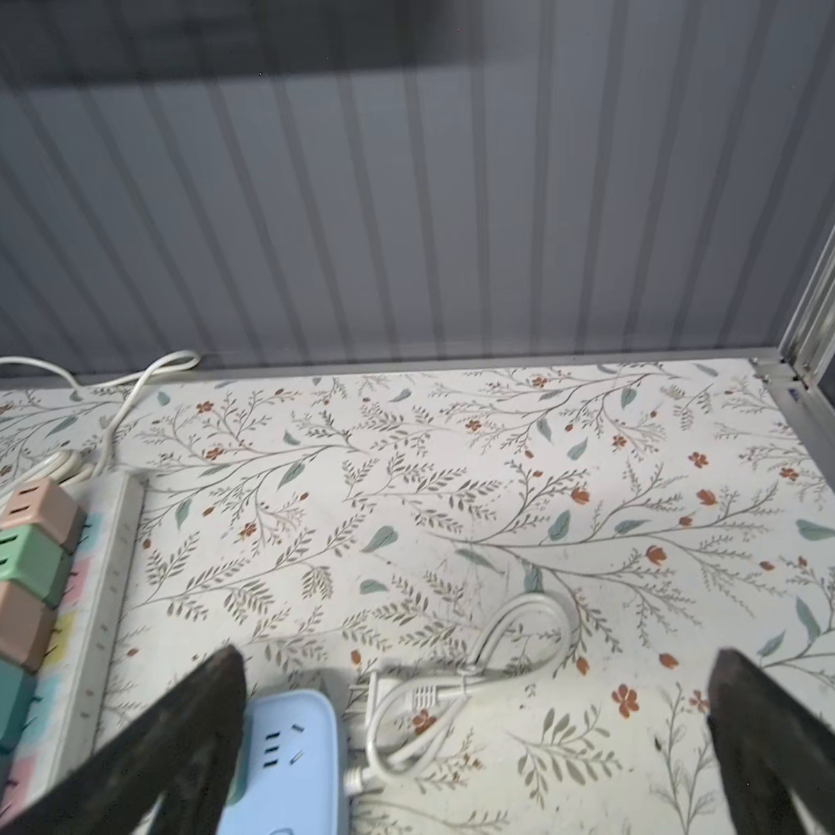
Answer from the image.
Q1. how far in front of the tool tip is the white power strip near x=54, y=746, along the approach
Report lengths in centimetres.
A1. Close to 10.0 centimetres.

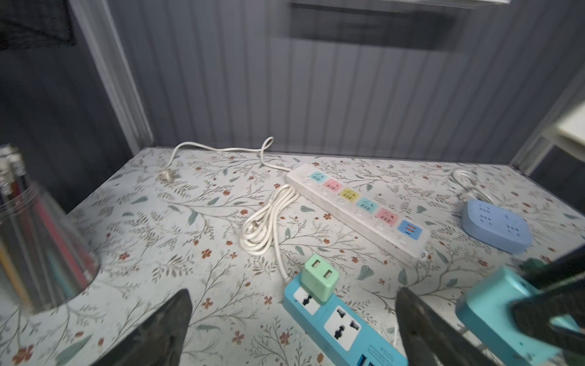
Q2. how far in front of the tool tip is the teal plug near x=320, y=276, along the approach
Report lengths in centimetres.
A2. Close to 11.0 centimetres.

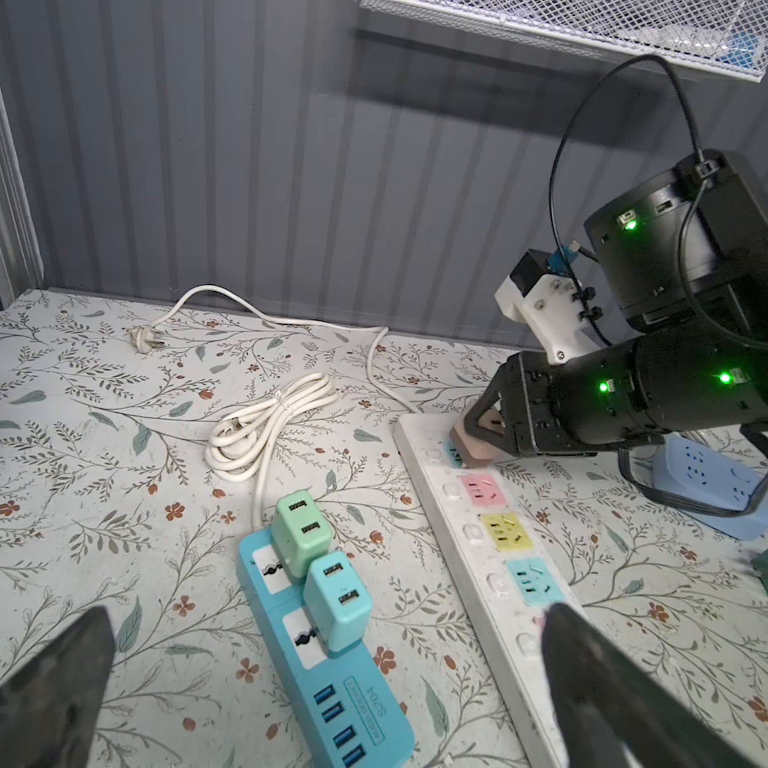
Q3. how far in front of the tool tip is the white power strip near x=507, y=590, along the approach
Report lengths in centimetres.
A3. Close to 15.9 centimetres.

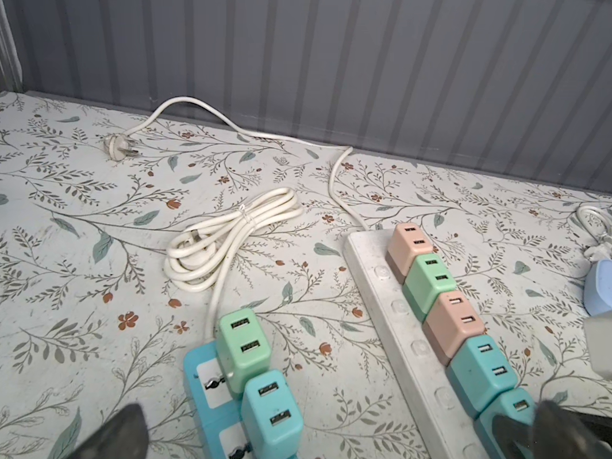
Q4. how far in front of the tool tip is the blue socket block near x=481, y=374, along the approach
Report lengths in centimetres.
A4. Close to 14.2 centimetres.

